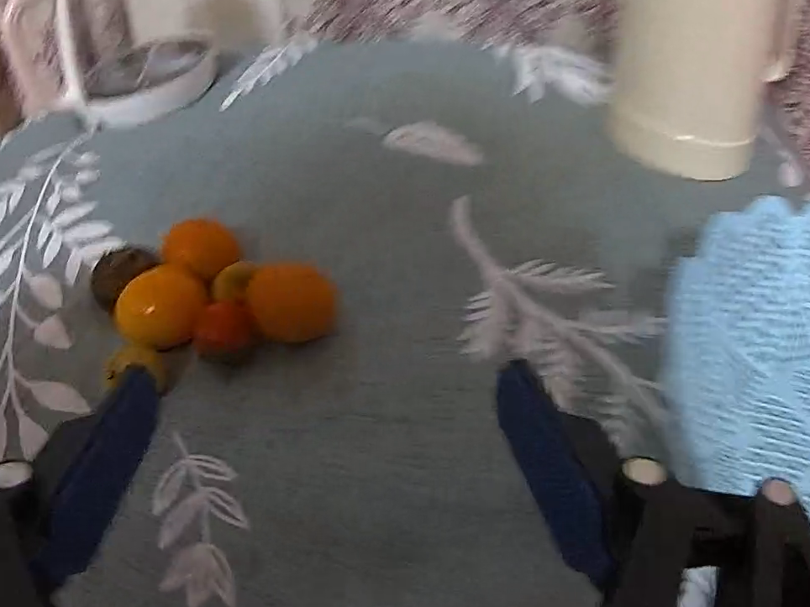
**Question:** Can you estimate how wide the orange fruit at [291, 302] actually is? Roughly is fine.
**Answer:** Approximately 39 millimeters

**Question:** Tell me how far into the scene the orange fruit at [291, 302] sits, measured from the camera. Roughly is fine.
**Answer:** Approximately 216 millimeters

